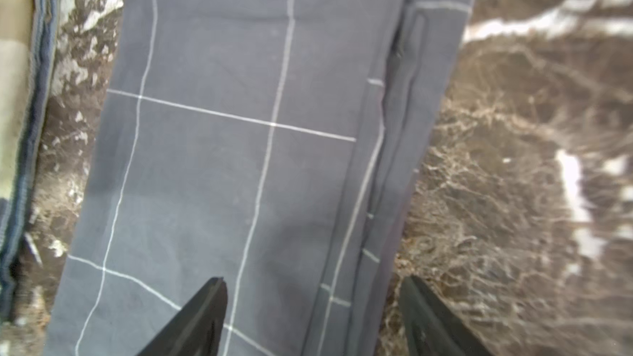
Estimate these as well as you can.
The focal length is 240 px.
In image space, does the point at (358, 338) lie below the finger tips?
yes
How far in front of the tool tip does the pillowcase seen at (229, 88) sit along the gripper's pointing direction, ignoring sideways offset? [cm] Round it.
~7 centimeters
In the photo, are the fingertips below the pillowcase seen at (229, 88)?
yes
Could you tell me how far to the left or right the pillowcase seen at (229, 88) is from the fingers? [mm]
left: 44 millimeters
